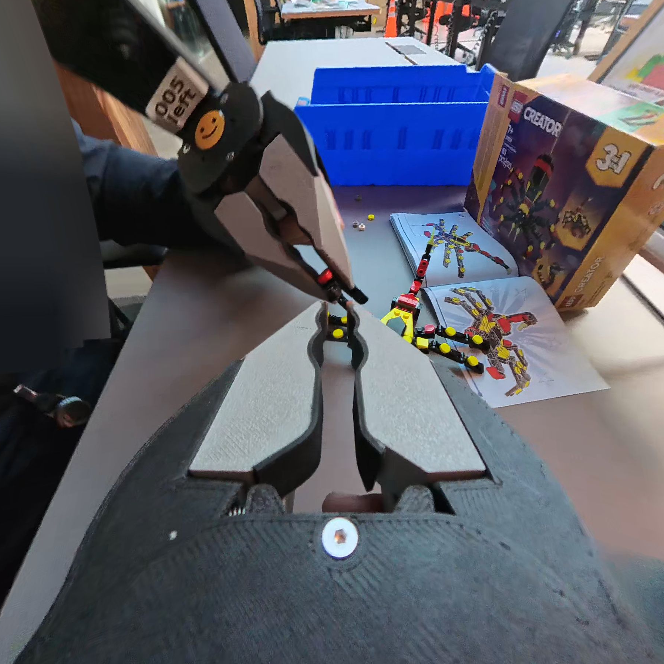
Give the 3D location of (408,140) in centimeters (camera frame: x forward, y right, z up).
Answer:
(38.7, 10.0, 24.9)

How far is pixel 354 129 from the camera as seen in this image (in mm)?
382

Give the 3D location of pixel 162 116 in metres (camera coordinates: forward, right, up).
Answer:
(0.187, -0.104, 0.132)

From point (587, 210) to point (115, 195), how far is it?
0.437m

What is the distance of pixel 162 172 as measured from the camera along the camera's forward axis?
317 mm

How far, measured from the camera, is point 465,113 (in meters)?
0.357

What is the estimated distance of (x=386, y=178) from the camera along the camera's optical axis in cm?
43.3

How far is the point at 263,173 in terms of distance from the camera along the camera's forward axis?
18.1 centimetres

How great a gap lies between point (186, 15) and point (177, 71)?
21.729 ft

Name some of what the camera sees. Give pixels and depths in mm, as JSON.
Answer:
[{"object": "blue bin", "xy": [394, 131], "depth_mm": 381}, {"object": "grey table", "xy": [222, 323], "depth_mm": 282}, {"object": "open instruction booklet", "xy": [529, 346], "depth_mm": 245}]

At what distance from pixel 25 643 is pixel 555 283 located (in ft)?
1.344

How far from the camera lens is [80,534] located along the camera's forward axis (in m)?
0.178

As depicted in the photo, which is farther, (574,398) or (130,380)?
(130,380)

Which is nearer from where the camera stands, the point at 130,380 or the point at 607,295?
the point at 130,380

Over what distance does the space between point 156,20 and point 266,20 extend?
4426 millimetres

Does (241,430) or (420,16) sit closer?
(241,430)

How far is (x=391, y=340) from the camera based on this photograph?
0.106 meters

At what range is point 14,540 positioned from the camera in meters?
0.252
